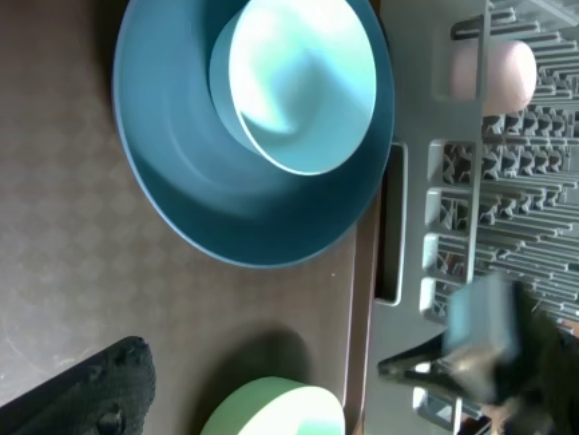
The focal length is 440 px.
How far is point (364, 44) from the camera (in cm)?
30.3
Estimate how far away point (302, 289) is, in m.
0.360
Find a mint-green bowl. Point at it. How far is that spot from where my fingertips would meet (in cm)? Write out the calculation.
Where the fingertips would meet: at (339, 358), depth ≈ 9.5 cm
Mint-green bowl: at (297, 423), depth ≈ 35.0 cm
Forward = object depth - fingertip depth = 35.0 - 9.5 = 25.5 cm
Right of the fingertips ≈ -3.6 cm
Down from the fingertips ≈ 14.4 cm
Total distance = √(forward² + right² + down²) = √(25.5² + (-3.6)² + 14.4²) = 29.5 cm
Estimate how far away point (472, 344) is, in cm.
14.7
